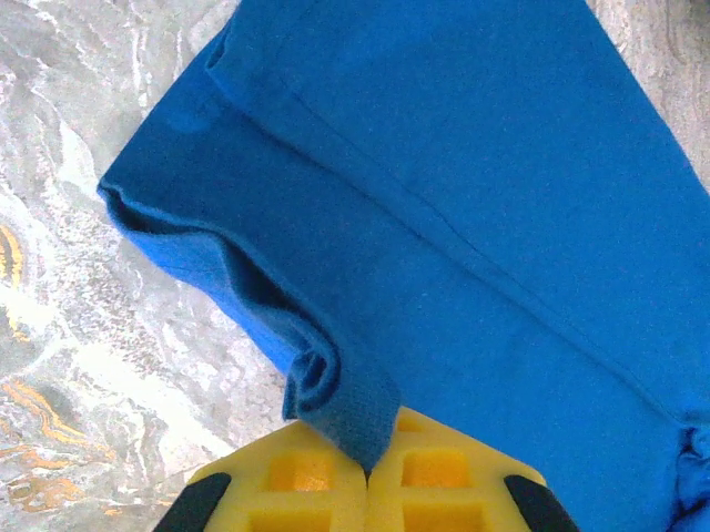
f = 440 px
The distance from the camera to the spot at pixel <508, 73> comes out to 0.191m.
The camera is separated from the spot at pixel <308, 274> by 0.180m.
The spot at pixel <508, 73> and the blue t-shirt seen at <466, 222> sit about 0.068m from each other.
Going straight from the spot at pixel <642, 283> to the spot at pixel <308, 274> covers 0.204m.
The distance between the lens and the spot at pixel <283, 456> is 0.071m.
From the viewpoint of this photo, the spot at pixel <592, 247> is 0.234m away.
